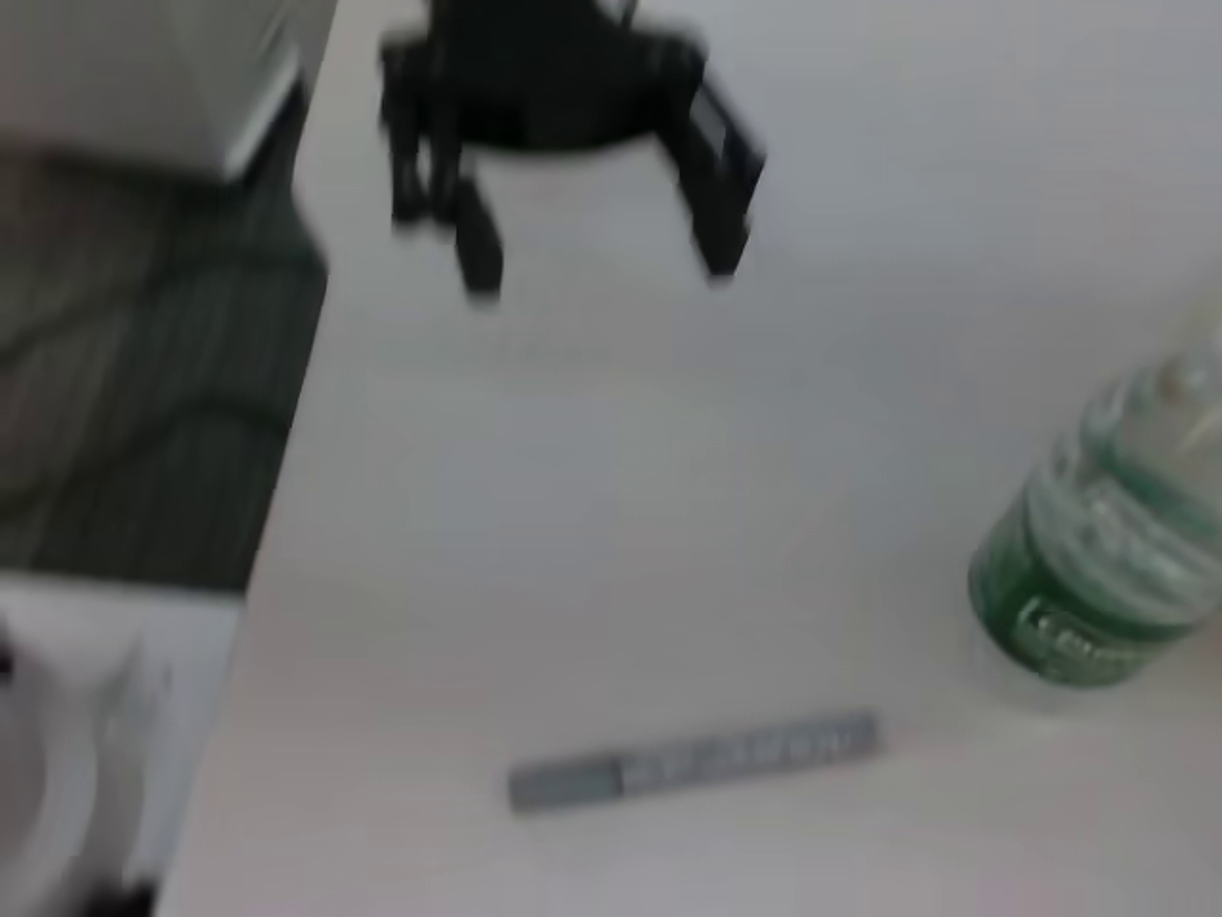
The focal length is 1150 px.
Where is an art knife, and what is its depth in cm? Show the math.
Pixel: (692, 763)
Edge pixels: (508, 792), (879, 732)
Size in the image = √((879 − 508)² + (792 − 732)²) = 376 px
Physical size ≈ 11.5 cm
Depth = focal length × physical size ÷ size in the image = 1150 × 11.5 ÷ 376 = 35.2 cm
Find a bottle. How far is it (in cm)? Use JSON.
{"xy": [1108, 554], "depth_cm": 28.8}
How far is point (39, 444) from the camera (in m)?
1.34
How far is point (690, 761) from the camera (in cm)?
35.2
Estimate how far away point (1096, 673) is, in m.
0.33
